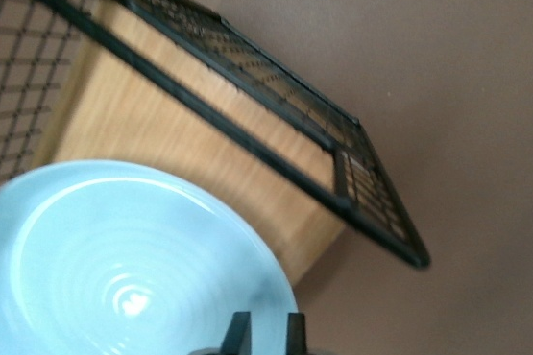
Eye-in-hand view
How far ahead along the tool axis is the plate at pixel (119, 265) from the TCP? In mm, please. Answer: 36 mm
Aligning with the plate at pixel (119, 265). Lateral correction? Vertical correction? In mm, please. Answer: 83 mm to the left, then 22 mm up
